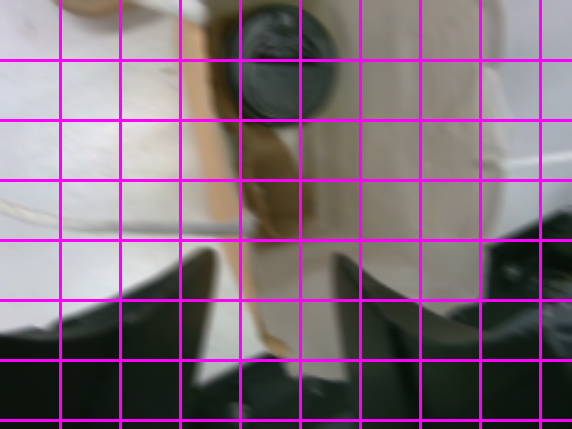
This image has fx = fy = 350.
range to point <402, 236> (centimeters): 23.6
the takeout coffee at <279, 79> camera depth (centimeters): 26.1
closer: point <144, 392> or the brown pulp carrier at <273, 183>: point <144, 392>
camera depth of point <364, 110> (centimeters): 26.4
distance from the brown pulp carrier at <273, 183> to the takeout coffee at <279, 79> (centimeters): 12.9
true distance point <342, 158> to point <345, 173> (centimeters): 1.4
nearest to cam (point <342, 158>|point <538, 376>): point <538, 376>
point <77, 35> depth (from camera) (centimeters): 33.0
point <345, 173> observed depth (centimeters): 31.9
